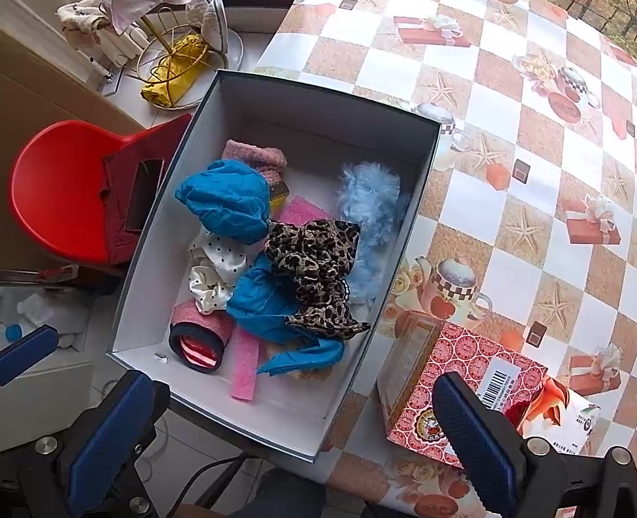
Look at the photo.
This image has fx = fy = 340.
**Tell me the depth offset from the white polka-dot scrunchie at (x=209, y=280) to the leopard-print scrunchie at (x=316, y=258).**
-5.3 cm

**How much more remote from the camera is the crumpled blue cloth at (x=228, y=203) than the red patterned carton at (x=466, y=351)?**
8.1 cm

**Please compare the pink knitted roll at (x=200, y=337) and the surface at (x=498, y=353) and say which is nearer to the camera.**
The surface at (x=498, y=353)

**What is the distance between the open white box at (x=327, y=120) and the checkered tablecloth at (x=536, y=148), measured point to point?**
24.7 cm

